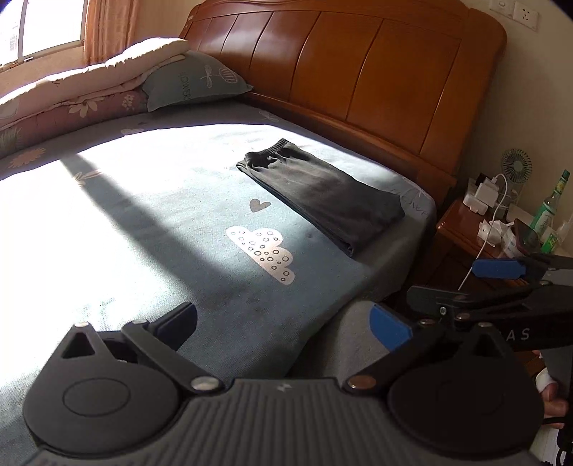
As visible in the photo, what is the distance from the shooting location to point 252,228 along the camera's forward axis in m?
0.41

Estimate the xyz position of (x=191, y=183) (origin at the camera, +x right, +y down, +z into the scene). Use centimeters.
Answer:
(-17.5, -11.4, 48.2)

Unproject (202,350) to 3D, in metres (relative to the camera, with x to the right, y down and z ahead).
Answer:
(-0.083, 0.110, 0.251)

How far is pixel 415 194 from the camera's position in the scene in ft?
1.95

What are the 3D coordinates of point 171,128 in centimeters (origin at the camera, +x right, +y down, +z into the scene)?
(-33.8, -34.8, 71.0)

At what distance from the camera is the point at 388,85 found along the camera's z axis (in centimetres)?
61.5

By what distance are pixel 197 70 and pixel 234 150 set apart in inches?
21.48

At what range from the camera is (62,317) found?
0.22 m

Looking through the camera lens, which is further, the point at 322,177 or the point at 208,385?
the point at 322,177

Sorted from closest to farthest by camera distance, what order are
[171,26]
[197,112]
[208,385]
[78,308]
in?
[208,385] < [78,308] < [197,112] < [171,26]

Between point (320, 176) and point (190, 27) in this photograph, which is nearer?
point (320, 176)

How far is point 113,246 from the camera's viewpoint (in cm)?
33.3

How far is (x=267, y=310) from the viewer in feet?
0.99

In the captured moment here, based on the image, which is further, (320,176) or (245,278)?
(320,176)

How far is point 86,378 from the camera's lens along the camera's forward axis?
0.05 m

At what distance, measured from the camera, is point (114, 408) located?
45mm

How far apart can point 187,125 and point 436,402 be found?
86.4cm

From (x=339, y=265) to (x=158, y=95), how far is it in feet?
2.92

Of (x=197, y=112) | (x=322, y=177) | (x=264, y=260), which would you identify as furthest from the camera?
(x=197, y=112)

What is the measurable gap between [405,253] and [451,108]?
421 millimetres

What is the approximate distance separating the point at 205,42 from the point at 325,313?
4.998 feet

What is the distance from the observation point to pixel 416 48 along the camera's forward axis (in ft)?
1.74

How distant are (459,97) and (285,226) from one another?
0.56 m
